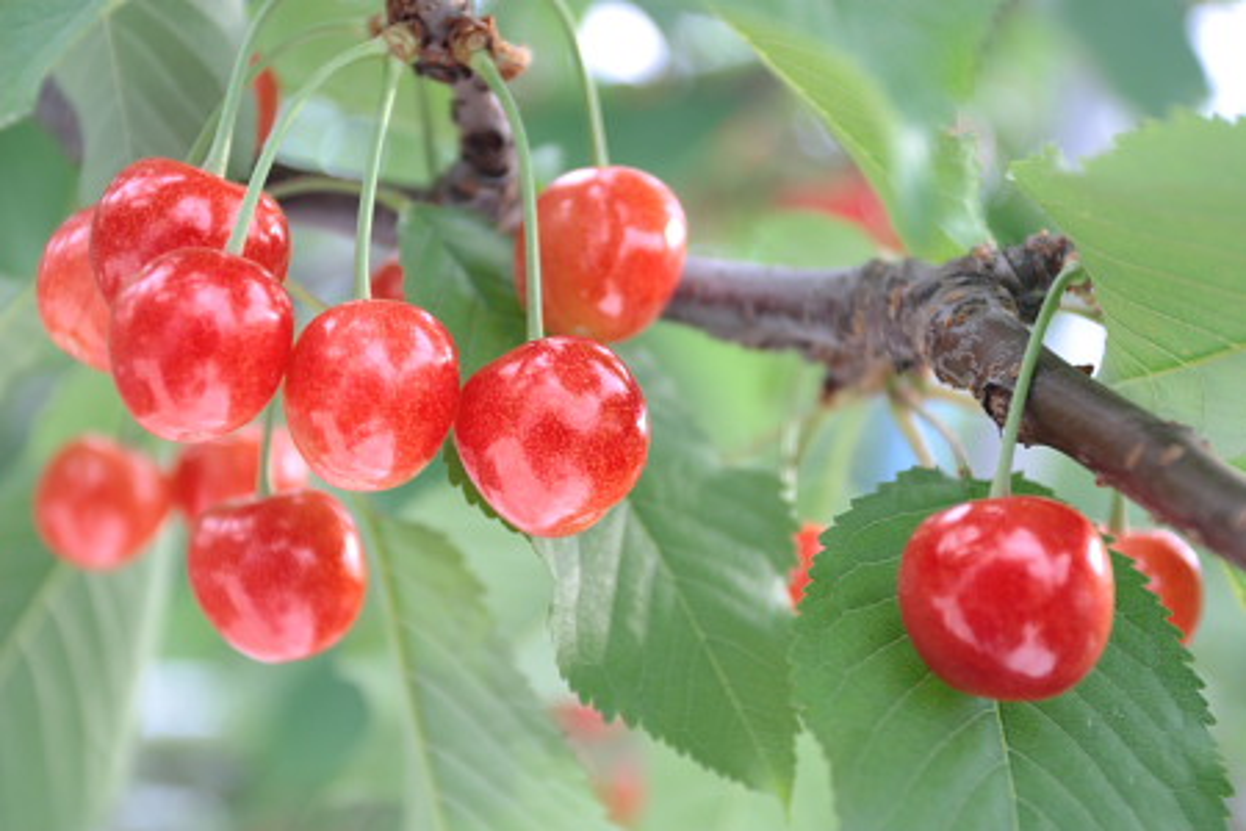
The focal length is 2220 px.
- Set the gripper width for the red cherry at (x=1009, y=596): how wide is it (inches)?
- 0.9 inches.
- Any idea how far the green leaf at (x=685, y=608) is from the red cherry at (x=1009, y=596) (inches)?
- 2.3 inches.
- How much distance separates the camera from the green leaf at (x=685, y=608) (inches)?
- 10.8 inches.
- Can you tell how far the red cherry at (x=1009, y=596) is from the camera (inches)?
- 8.9 inches.
